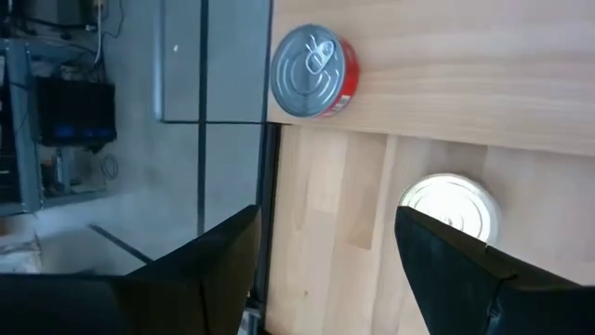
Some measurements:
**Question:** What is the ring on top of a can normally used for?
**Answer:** It is pulled to open the can.

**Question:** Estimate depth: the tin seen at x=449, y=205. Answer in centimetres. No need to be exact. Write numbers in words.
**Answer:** Twenty-six centimetres

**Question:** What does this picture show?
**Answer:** Two round metal-topped cans sit on light wooden surfaces, with dark gripper fingers at the bottom of the view and some equipment on a grey floor to the left.

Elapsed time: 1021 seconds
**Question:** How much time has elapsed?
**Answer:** The elapsed time is 1021 seconds.

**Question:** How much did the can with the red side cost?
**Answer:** Can't tell from the photo.

